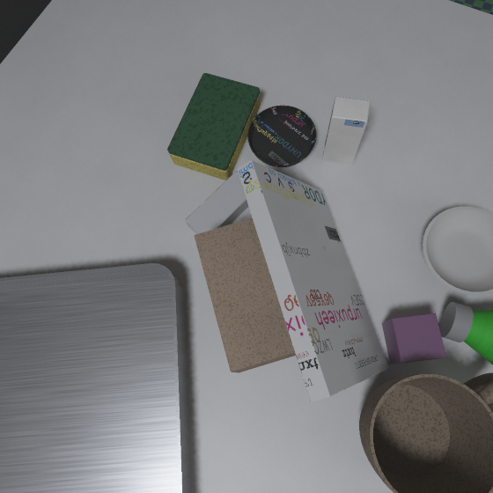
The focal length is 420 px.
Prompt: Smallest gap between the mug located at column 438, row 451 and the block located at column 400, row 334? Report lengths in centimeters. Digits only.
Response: 1.0

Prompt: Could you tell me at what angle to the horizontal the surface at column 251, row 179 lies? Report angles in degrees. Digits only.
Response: 33

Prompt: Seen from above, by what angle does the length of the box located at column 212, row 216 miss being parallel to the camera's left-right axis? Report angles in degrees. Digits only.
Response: 46

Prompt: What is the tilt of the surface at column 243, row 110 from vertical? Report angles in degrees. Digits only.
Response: 89

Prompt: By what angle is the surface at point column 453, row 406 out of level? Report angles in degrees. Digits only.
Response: 83

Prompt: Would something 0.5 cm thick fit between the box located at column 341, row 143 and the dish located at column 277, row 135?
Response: yep

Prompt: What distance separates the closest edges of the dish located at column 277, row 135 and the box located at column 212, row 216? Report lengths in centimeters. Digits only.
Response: 2.7

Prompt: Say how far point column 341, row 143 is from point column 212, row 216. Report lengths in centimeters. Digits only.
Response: 13.5

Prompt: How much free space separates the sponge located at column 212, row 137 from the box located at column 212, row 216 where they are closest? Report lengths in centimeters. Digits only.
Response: 0.6

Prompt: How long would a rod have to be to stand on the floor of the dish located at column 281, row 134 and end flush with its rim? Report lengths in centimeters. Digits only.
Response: 0.9

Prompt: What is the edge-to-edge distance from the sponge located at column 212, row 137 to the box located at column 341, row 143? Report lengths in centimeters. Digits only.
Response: 7.7

